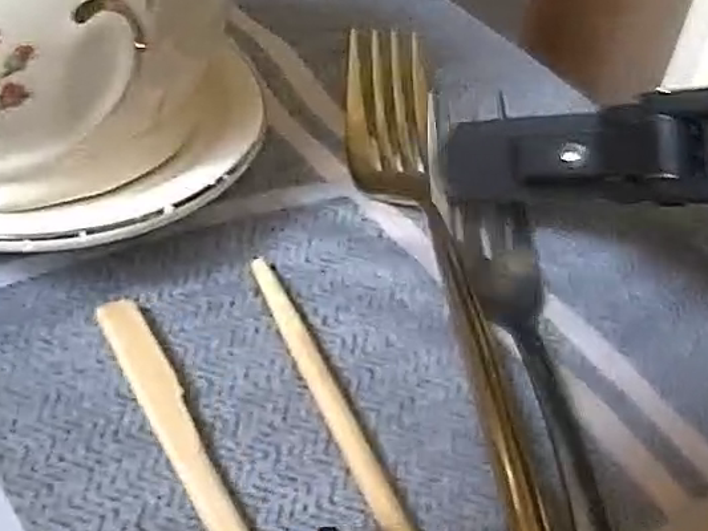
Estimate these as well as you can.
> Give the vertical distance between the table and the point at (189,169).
About 0.9 inches
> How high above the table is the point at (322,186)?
About 0.0 inches
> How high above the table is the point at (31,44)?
About 2.5 inches
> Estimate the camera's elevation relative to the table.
About 4.9 inches
